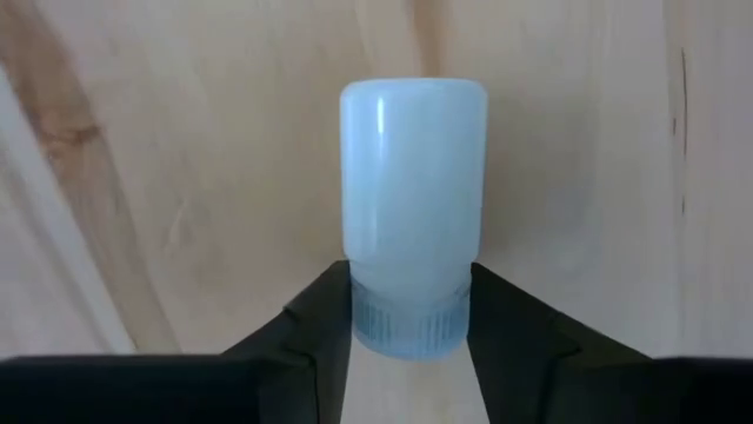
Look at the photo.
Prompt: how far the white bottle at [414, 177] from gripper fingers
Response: 0.039 m

